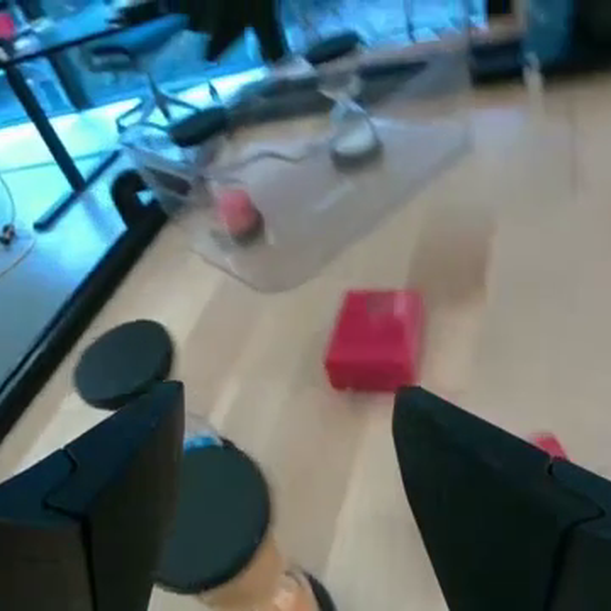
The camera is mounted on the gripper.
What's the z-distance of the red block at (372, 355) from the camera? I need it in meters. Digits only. 0.285
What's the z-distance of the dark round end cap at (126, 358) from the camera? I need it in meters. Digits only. 0.235
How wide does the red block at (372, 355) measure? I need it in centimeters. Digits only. 4.7
